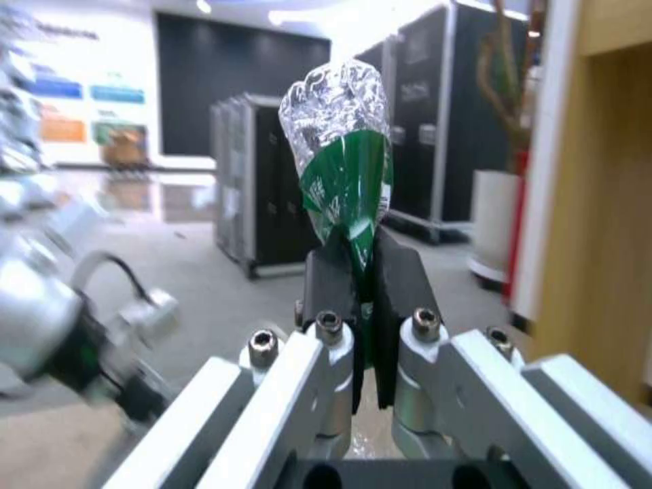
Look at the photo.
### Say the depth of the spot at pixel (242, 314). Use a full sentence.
The spot at pixel (242, 314) is at a depth of 138 centimeters.

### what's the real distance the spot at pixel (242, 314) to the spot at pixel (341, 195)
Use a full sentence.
The spot at pixel (242, 314) and the spot at pixel (341, 195) are 134 centimeters apart.

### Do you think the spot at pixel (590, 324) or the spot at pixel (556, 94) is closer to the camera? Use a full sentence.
Of the spot at pixel (590, 324) and the spot at pixel (556, 94), nearest the camera position is the spot at pixel (590, 324).

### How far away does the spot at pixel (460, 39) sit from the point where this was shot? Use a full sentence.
Relative to the camera, the spot at pixel (460, 39) sits at a depth of 218 centimeters.

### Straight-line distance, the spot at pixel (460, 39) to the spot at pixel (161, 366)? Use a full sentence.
The distance of the spot at pixel (460, 39) from the spot at pixel (161, 366) is about 223 centimeters.

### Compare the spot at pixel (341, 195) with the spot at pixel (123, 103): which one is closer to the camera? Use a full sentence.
Of the spot at pixel (341, 195) and the spot at pixel (123, 103), the camera is closer to the spot at pixel (341, 195).

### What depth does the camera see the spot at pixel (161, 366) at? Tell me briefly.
The spot at pixel (161, 366) sits 106 centimeters from the camera.

